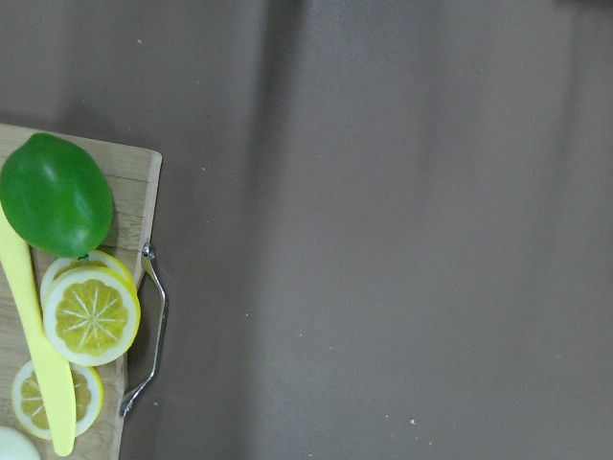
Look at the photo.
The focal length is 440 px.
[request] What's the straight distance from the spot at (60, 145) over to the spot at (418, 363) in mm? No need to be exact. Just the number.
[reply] 261
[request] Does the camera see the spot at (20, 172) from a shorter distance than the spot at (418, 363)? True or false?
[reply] True
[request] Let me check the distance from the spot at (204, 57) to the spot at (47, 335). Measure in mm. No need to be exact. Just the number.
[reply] 201
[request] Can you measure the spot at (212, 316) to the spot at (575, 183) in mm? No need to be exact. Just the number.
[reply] 260
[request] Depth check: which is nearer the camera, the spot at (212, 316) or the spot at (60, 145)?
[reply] spot at (60, 145)
